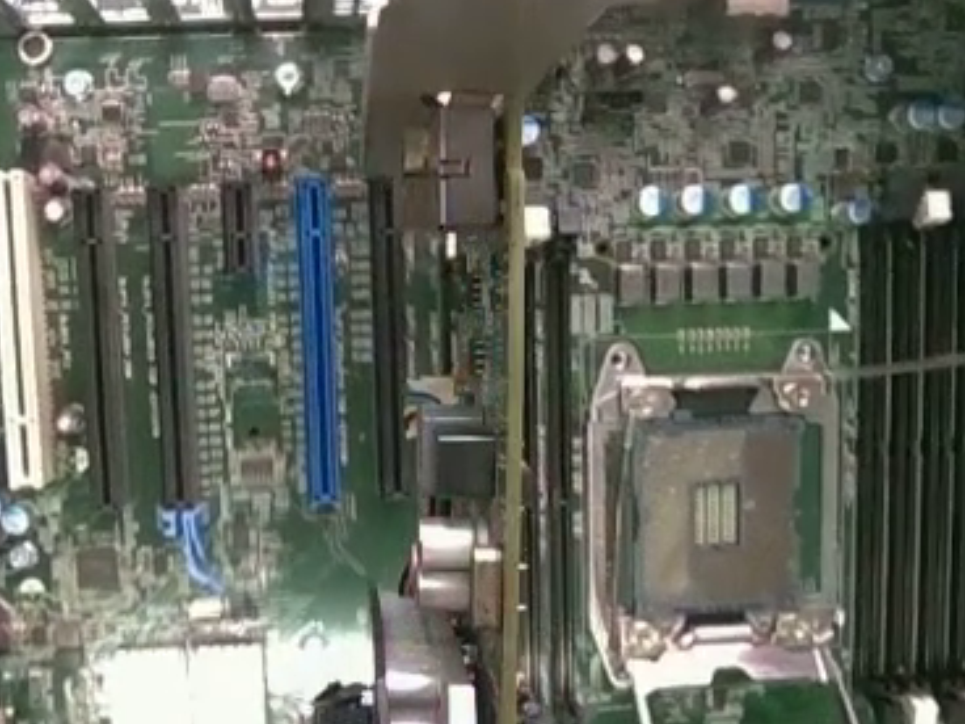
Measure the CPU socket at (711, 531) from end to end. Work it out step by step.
True size ≈ 8.8 cm
Opposite edges: (711, 376), (711, 678)
Size in pixels = 678 - 376 = 302 px
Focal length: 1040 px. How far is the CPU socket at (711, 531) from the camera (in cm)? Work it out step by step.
Depth = focal length · true size / size in pixels = 1040 · 8.8 / 302 = 30.3 cm
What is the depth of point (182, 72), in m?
0.287
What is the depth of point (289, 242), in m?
0.292
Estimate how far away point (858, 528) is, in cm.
31.0
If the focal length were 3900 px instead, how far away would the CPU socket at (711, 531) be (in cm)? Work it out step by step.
Depth = focal length · true size / size in pixels = 3900 · 8.8 / 302 = 113.6 cm
